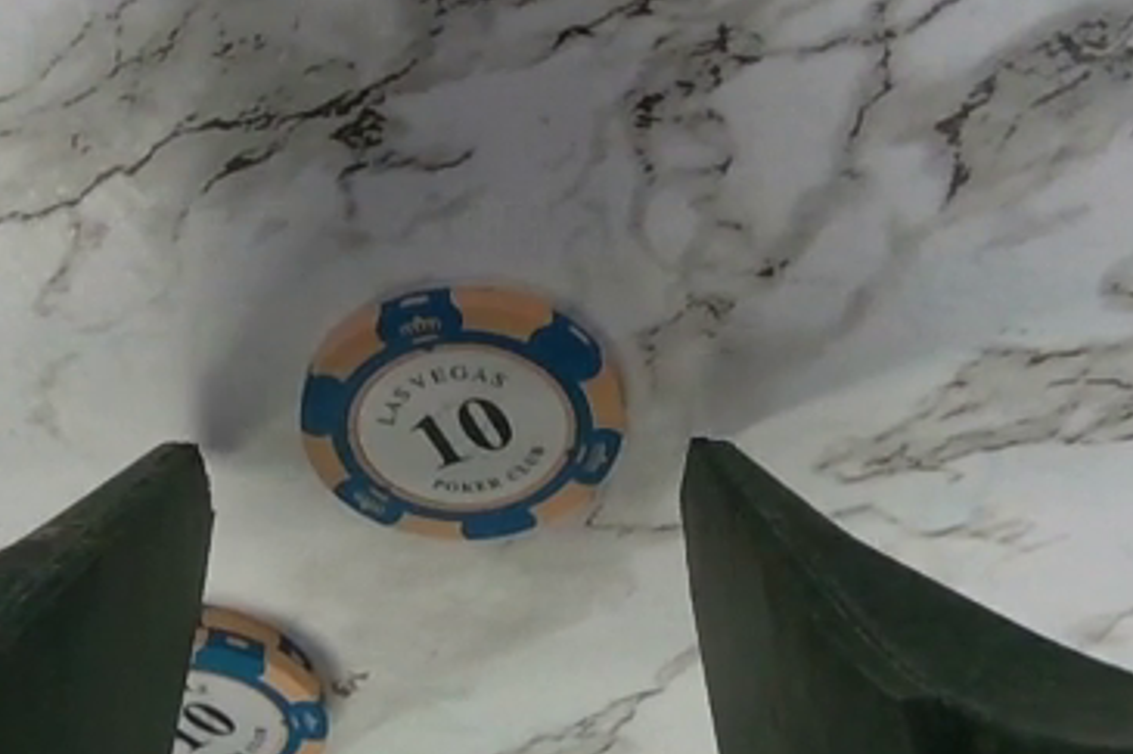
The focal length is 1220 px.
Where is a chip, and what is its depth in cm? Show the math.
Pixel: (464, 411)
Endpoints: (302, 412), (625, 412)
Size in pixels = 625 − 302 = 323 px
True size ≈ 4.0 cm
Depth = focal length × true size ÷ size in pixels = 1220 × 4.0 ÷ 323 = 15.1 cm
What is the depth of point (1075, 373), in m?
0.150
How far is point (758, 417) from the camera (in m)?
0.154
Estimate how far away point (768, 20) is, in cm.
12.2
